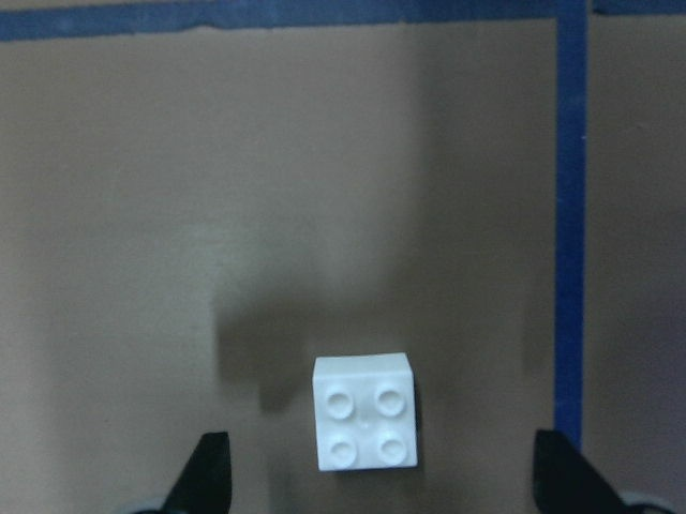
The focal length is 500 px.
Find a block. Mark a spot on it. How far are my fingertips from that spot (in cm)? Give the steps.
Where the fingertips would meet: pixel (384, 437), depth ≈ 16.0 cm
Block: pixel (362, 393), depth ≈ 16.3 cm
Ahead = object depth - fingertip depth = 16.3 - 16.0 = 0.3 cm
Right of the fingertips ≈ -0.7 cm
Down from the fingertips ≈ -1.3 cm
Straight-line distance = √(ahead² + right² + down²) = √(0.3² + (-0.7)² + (-1.3)²) = 1.5 cm
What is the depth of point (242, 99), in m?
0.169
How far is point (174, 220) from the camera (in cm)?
17.6
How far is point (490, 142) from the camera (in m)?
0.170
